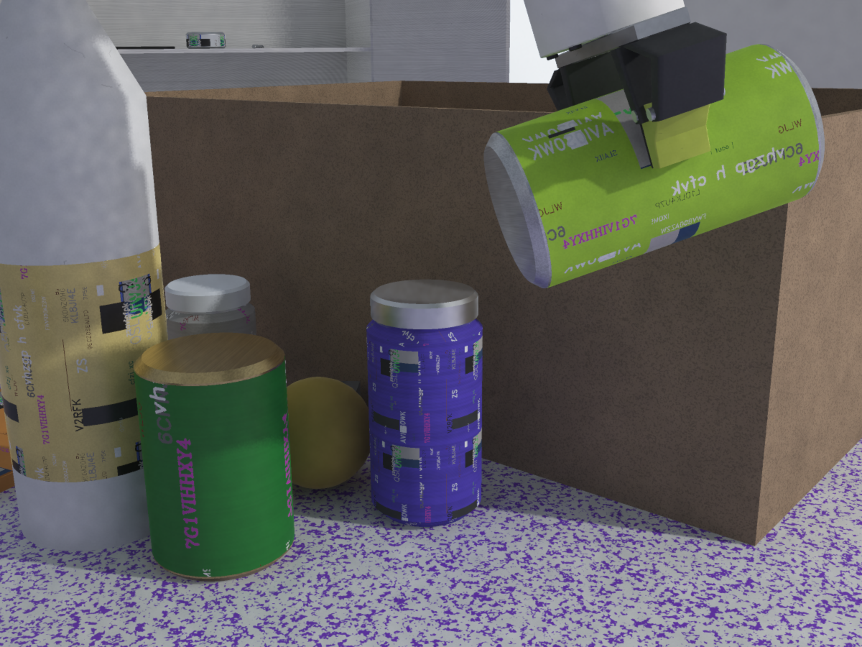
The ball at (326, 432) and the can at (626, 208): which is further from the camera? The ball lies farther out.
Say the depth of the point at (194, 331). Maybe 62.4 cm.
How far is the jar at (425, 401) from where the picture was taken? 49.7 cm.
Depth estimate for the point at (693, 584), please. 46.6 cm.
